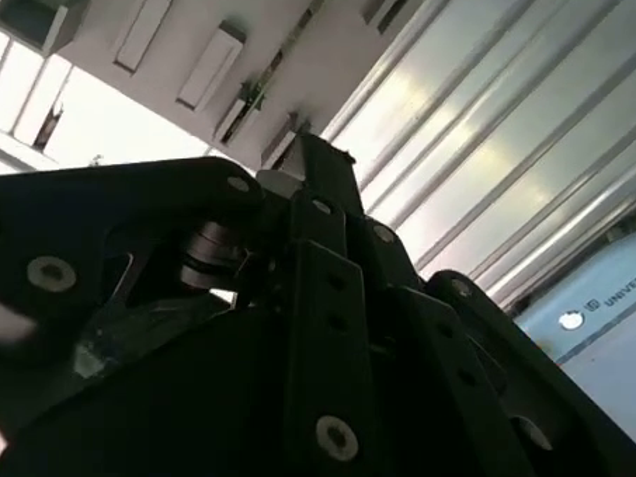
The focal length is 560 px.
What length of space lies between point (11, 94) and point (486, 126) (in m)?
0.313

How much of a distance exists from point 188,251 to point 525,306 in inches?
14.62

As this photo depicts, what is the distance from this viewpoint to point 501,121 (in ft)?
1.188

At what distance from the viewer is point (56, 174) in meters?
0.090

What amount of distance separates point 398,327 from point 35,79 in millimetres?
333

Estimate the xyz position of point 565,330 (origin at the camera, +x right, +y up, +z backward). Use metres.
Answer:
(0.179, -0.066, -0.421)

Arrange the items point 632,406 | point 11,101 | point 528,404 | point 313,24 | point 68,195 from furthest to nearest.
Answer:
point 632,406
point 11,101
point 313,24
point 528,404
point 68,195

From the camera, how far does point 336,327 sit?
3.47 inches

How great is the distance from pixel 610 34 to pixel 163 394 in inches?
13.90

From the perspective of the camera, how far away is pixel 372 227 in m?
0.134

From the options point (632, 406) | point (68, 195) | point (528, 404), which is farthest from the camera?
point (632, 406)

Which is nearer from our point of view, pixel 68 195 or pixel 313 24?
pixel 68 195

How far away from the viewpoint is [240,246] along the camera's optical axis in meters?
0.113

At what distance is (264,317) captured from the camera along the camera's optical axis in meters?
0.091

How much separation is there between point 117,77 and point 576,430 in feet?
1.040

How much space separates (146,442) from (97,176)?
5.0cm

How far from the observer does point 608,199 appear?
39.7cm

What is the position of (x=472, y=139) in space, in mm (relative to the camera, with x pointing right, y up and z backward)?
(101, 66, -370)

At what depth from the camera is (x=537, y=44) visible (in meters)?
0.334

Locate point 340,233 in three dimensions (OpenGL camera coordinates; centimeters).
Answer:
(0.5, 0.1, -12.0)

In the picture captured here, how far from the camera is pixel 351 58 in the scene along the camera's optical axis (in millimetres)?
330

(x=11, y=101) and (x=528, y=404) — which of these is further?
(x=11, y=101)

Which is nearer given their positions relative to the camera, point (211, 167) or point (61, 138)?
point (211, 167)
